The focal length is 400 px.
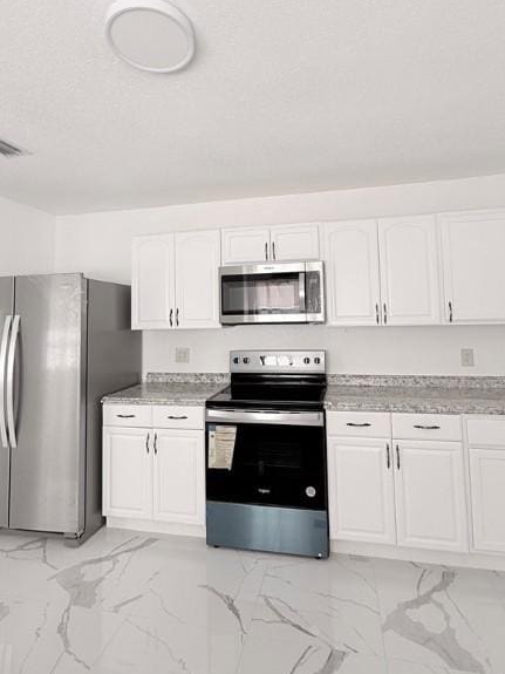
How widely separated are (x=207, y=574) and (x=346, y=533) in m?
0.84

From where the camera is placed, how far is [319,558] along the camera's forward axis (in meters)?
2.57

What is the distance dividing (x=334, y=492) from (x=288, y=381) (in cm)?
88

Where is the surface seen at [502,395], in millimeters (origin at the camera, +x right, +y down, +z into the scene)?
(1644, 372, 2655)

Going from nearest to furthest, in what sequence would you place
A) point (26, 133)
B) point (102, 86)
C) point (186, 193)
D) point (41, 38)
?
point (41, 38) < point (102, 86) < point (26, 133) < point (186, 193)

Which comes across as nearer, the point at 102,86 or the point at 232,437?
the point at 102,86

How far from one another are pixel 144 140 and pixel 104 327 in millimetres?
1403

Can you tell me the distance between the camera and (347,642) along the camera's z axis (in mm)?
1917

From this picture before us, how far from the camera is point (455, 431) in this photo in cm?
235

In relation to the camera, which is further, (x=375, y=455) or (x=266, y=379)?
(x=266, y=379)

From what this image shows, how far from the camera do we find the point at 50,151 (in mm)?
2341

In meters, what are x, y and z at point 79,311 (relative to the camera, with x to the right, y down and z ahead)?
(-1.16, -0.19, 2.73)

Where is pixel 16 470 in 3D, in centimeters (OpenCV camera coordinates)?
(-158, 88, 285)

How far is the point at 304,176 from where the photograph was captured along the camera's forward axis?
9.11ft

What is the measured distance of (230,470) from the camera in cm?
265

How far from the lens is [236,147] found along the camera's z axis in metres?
2.29

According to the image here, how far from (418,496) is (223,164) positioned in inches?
92.8

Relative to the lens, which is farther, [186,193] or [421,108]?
[186,193]

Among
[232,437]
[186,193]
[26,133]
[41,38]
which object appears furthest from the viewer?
[186,193]

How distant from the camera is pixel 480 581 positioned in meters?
2.31

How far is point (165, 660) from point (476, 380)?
247 cm

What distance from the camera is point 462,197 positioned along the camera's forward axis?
9.45 ft

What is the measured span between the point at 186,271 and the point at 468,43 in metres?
2.19
